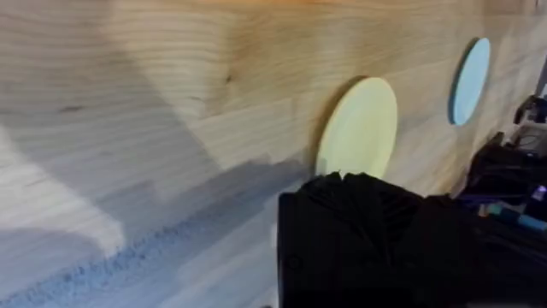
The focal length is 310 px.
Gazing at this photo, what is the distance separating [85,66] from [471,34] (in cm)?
43.5

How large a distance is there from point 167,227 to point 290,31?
121 millimetres

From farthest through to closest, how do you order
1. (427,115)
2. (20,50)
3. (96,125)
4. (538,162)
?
(538,162) → (427,115) → (96,125) → (20,50)

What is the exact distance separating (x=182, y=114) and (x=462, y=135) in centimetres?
49.5

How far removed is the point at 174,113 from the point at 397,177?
279 mm

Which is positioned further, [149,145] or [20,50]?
[149,145]

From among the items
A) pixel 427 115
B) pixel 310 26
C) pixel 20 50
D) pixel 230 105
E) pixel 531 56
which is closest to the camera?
pixel 20 50

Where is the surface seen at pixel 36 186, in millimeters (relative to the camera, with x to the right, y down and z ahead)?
(-81, 10, 107)

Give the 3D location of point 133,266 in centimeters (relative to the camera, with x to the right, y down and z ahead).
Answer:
(-6.3, 5.0, 14.3)

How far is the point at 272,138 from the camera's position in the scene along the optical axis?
18.5 cm

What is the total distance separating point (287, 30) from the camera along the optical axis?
0.554ft

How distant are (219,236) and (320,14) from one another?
14.2 cm

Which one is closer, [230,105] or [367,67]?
[230,105]

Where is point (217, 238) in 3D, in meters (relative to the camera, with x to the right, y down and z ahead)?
(-0.030, 0.046, 0.176)

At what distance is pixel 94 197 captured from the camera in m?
0.122

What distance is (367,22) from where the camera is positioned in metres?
0.221

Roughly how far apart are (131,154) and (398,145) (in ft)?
0.892

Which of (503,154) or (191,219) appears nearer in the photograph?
(191,219)

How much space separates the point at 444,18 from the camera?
1.027ft

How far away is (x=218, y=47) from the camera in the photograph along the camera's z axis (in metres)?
0.142

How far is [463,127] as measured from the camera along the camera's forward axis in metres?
0.483

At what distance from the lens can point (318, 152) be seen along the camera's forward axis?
214 mm

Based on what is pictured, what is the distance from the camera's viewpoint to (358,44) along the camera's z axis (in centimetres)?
22.0
